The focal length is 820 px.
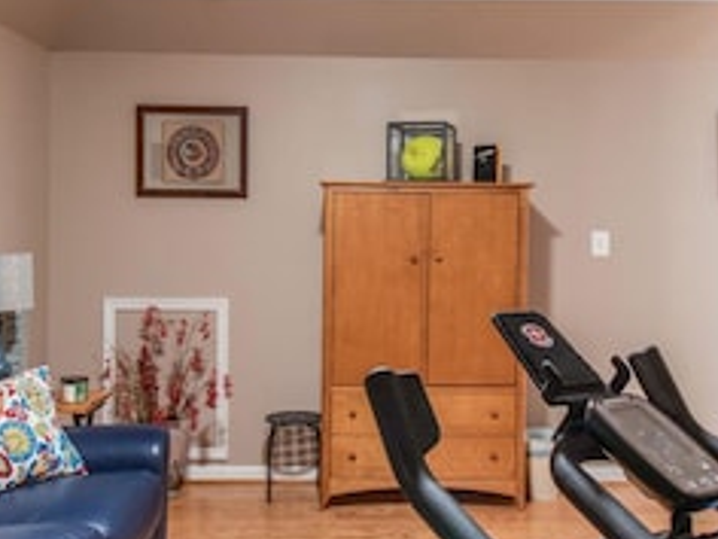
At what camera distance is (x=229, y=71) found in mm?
4547

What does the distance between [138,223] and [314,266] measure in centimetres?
100

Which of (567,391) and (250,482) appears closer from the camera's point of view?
(567,391)

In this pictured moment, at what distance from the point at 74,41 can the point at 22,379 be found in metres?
2.31

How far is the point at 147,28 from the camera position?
4372 mm

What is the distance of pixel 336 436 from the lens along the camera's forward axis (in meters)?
4.06

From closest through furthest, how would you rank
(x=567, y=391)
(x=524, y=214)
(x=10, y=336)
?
(x=567, y=391) → (x=10, y=336) → (x=524, y=214)

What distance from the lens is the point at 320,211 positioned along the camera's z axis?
4546mm

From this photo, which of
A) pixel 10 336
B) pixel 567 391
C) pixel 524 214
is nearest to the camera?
pixel 567 391

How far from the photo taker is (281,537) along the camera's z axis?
3630 mm

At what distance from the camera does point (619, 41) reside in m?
4.30

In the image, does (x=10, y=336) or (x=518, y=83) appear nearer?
(x=10, y=336)

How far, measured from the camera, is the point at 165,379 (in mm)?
4555

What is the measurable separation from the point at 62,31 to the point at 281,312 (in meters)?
1.86

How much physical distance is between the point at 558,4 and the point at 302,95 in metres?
1.43

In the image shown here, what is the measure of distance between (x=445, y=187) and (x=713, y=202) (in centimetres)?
159

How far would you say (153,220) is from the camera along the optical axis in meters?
4.60

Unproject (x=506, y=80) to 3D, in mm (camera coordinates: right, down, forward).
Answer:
(823, -1038, 4474)

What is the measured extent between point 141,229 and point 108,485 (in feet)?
7.16

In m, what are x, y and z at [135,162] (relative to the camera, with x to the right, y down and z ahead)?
(-1.22, -0.59, 4.59)

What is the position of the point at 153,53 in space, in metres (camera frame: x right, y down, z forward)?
(-1.11, -1.18, 4.56)

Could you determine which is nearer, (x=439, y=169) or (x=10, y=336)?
(x=10, y=336)

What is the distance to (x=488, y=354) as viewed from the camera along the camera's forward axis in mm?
4031
